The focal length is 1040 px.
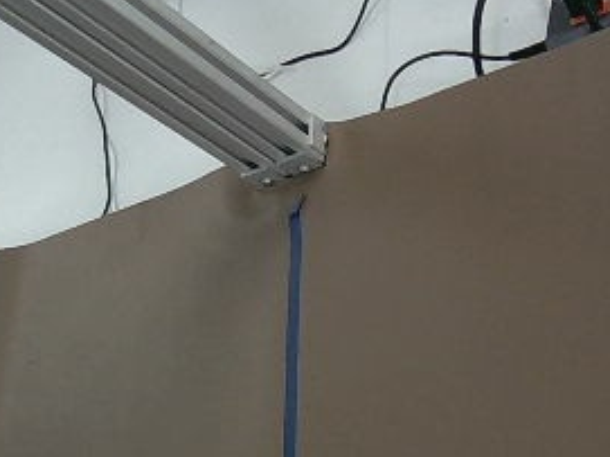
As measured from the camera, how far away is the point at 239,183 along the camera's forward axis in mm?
776

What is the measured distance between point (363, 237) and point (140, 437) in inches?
8.75

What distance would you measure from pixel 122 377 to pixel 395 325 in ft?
0.796

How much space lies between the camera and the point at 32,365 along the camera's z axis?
2.802 feet

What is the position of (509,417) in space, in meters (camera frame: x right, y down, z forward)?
(0.113, 0.105, 0.572)

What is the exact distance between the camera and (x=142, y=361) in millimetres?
772

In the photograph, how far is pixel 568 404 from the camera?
1.818ft

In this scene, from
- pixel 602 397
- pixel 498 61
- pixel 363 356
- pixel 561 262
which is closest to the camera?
pixel 602 397

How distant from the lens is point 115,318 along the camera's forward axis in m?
0.811

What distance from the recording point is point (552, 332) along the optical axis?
576 millimetres

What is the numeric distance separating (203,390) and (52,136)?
527 mm

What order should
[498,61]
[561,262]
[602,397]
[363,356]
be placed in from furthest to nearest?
[498,61] > [363,356] > [561,262] > [602,397]

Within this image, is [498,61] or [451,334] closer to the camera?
[451,334]

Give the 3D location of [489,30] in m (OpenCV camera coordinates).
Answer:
(0.143, -0.153, 0.822)

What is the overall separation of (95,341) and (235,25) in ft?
1.215

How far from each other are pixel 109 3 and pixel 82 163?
0.539m

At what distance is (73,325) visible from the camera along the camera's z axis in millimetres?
839

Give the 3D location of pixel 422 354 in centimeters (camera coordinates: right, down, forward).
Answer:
(7.0, 7.6, 62.3)

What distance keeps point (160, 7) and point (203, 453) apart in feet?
0.967

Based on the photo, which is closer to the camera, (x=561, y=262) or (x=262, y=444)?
(x=561, y=262)

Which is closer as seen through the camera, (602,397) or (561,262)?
(602,397)

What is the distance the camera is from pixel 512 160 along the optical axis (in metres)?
0.636

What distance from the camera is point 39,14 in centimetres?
58.9
